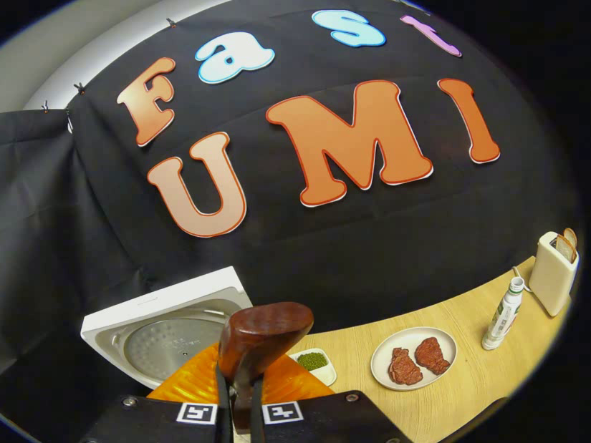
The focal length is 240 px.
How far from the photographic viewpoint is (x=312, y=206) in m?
0.603

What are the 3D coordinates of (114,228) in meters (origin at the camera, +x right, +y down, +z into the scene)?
(-0.671, 0.018, 0.671)

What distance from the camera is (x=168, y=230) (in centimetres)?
69.9

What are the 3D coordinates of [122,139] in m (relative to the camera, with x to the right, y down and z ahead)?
(-0.593, -0.361, 0.606)

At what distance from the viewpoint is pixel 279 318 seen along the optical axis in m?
0.071

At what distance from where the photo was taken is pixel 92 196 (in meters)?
0.632

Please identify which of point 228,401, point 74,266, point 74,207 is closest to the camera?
point 228,401

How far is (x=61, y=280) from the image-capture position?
401 mm

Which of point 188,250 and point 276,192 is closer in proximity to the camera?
point 276,192

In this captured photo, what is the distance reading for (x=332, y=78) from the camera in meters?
0.495

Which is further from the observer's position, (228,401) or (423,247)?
(423,247)

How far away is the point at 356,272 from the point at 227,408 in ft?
2.046

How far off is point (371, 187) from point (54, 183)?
3.428 ft

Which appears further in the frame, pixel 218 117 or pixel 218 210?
pixel 218 210

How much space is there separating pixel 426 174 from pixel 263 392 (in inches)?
25.23

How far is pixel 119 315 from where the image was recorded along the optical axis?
17.7 centimetres

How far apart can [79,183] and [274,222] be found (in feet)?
2.556

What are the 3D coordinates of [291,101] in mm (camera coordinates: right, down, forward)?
(12, -351, 525)

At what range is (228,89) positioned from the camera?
52.9 cm

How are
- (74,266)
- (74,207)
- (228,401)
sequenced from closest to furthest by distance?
(228,401), (74,266), (74,207)

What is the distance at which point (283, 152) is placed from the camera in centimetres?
57.1

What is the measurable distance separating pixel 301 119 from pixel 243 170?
223mm

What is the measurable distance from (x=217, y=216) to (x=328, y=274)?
0.379 meters
